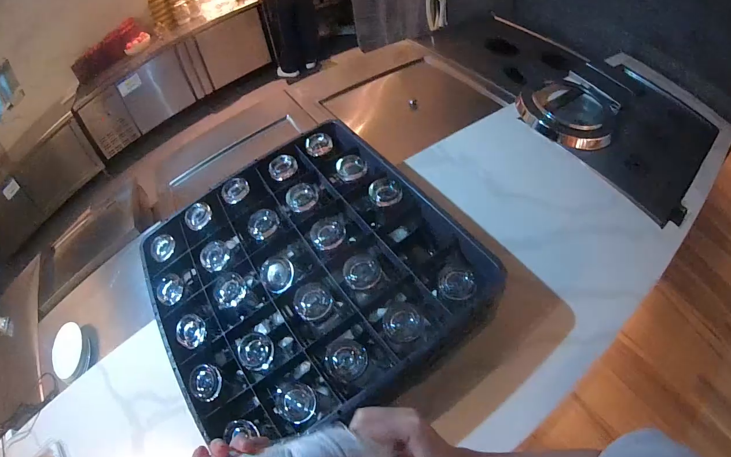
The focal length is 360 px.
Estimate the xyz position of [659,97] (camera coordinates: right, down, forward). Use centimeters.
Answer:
(103.3, -48.0, 89.4)

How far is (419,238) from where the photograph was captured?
65.6 centimetres

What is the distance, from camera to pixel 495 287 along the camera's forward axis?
1.718 ft

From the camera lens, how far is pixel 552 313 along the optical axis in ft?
1.771

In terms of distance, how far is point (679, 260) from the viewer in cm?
145.4

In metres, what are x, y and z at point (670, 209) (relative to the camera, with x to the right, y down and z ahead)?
(0.749, -0.045, 0.645)

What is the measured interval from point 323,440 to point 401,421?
6.8 cm

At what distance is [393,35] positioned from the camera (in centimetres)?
249.4

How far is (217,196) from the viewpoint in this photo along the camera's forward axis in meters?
0.645

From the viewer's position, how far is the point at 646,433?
256 mm

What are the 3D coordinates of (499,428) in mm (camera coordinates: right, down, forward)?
(188, 303, 447)

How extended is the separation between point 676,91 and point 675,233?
0.772 metres

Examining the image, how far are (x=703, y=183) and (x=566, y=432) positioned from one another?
1.047 metres

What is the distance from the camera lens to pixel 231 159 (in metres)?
1.117

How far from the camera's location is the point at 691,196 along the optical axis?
0.655m
